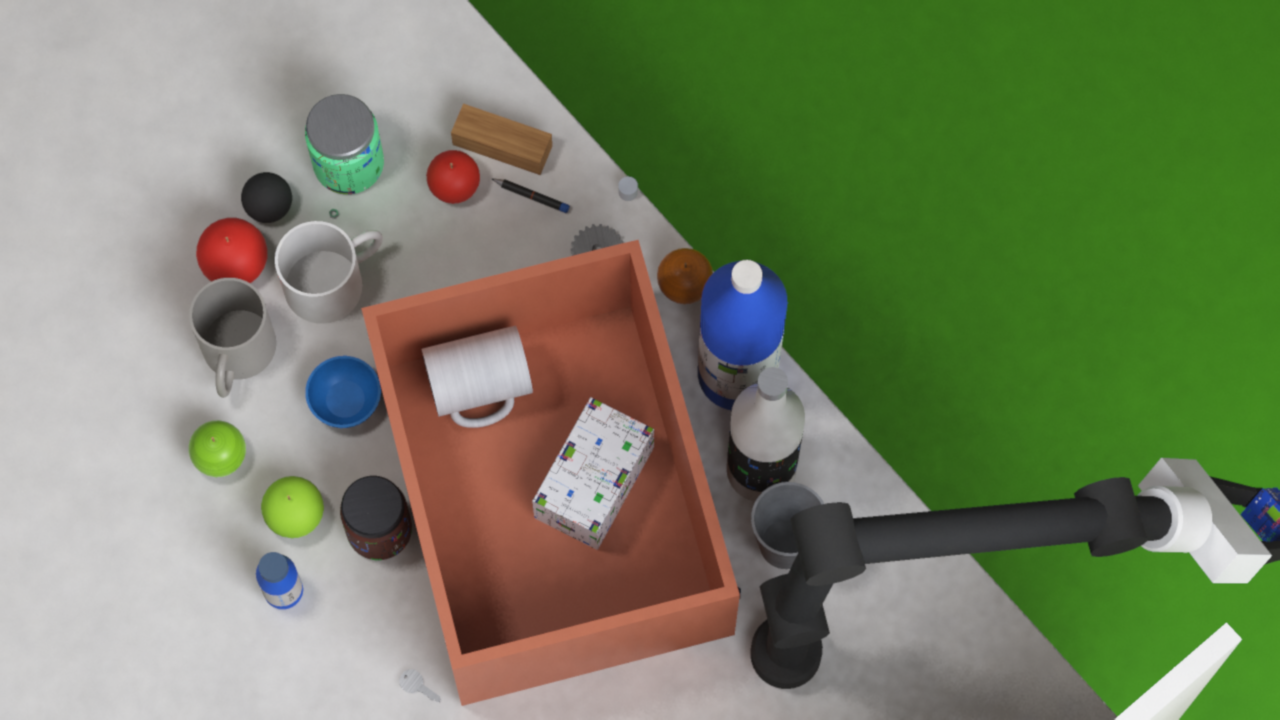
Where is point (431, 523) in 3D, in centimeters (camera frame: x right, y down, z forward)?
(-22.5, 17.6, 331.8)

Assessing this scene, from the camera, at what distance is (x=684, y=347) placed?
3386 mm

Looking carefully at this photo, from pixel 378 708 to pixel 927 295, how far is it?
1142 millimetres

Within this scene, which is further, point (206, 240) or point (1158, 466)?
point (206, 240)

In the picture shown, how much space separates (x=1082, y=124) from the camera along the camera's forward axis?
13.618ft

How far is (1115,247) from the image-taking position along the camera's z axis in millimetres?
4094

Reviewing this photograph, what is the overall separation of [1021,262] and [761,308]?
41.15 inches

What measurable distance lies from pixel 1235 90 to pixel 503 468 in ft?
4.442

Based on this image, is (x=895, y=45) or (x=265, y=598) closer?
(x=265, y=598)

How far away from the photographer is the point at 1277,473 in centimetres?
399.3

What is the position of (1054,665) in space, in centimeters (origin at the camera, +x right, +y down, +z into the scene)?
(44.1, 32.5, 327.1)

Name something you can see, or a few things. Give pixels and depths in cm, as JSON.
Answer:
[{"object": "bowl", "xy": [343, 391], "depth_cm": 336.5}]

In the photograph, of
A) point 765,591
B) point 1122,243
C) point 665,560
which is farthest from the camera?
point 1122,243

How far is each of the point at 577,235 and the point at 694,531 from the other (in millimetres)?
365

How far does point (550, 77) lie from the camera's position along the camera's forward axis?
4.172m

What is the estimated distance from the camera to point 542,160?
3430 mm

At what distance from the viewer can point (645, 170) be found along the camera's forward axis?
162.55 inches

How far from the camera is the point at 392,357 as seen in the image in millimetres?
3349
